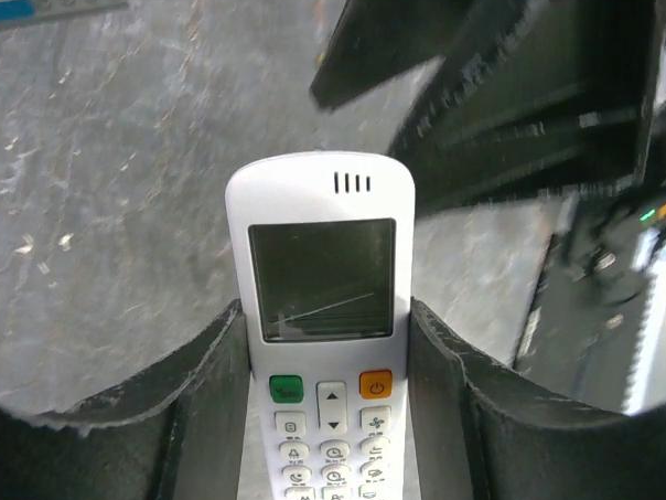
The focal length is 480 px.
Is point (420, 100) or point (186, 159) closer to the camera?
point (420, 100)

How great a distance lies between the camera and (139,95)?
35.6 centimetres

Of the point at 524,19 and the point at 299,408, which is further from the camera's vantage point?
the point at 299,408

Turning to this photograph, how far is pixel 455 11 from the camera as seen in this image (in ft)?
0.604

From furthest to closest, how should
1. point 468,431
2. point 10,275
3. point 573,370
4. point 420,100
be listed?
point 573,370
point 10,275
point 420,100
point 468,431

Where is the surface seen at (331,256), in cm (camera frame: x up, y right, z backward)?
(-0.2, 0.0, -11.8)

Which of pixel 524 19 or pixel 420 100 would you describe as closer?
pixel 524 19

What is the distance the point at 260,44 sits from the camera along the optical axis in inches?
15.32

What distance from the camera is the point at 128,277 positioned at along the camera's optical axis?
13.08 inches

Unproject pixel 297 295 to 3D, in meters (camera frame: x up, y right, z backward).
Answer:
(-0.012, -0.009, -0.123)

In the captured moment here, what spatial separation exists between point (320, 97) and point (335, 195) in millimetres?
101

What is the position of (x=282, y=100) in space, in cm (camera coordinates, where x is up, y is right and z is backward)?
(12.1, -4.1, -38.5)

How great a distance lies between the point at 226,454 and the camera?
0.101 metres

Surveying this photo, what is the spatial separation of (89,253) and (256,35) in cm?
21.6

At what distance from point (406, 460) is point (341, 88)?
0.939 ft

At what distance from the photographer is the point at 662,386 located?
43.2cm

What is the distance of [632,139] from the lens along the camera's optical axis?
12.4cm

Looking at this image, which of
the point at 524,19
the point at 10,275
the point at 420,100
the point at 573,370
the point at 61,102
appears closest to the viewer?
the point at 524,19

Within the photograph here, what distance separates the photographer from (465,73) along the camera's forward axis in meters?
0.113

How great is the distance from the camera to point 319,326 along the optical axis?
127 mm

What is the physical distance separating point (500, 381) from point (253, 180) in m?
0.067

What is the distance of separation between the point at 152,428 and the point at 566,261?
0.434m

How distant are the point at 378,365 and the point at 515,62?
85 mm
